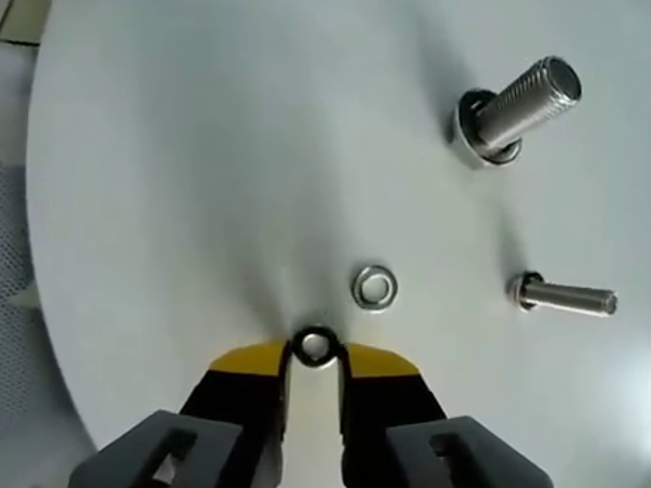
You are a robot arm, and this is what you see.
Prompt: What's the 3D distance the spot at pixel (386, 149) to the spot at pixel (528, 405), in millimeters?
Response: Straight line: 159 millimeters.

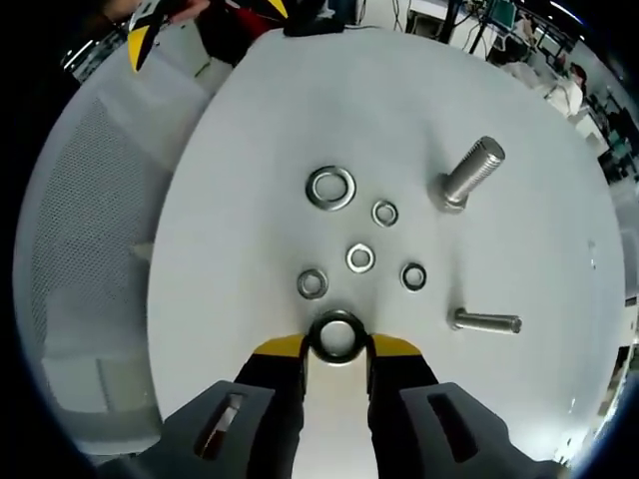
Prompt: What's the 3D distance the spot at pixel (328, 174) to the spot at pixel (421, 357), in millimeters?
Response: Straight line: 130 millimeters.

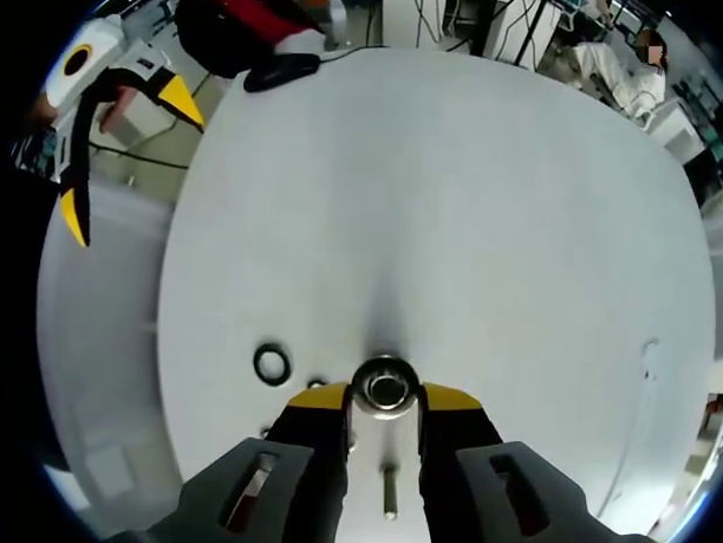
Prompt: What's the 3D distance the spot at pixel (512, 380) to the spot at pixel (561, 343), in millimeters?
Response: Straight line: 59 millimeters.

